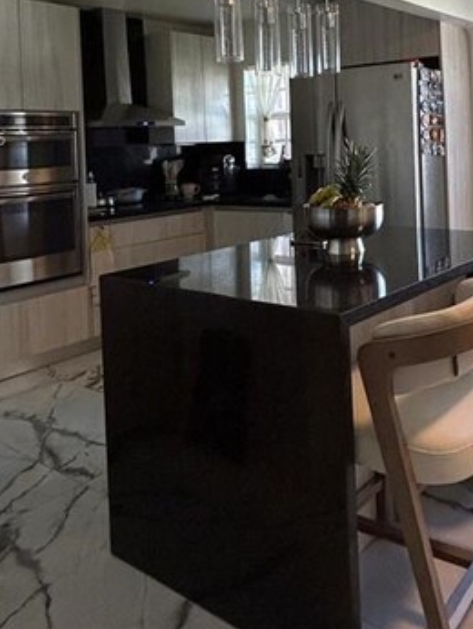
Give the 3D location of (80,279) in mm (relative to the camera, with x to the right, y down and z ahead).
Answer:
(-972, -297, 4440)

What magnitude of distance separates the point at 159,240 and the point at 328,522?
345 centimetres

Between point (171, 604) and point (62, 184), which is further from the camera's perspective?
point (62, 184)

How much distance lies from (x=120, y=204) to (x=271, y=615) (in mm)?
3794

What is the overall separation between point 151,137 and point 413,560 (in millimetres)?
4222

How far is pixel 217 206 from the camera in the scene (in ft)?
16.9

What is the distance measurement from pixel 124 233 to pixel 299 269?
2.80 m

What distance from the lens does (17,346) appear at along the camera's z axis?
4183mm

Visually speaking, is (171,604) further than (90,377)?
No

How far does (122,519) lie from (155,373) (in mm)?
551

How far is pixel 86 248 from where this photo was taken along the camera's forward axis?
175 inches

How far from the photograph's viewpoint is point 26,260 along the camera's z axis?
4111 millimetres

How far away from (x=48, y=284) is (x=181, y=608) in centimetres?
254

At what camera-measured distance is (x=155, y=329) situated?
2.00m

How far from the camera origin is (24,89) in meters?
3.89

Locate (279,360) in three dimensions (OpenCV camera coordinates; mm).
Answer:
(117, 95, 1703)

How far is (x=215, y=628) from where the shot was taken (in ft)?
6.84

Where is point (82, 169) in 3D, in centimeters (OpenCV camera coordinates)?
(-98, -98, 428)

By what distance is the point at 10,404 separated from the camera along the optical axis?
388cm

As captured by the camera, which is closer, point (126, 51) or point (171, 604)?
point (171, 604)

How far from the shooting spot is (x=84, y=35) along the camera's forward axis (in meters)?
4.57
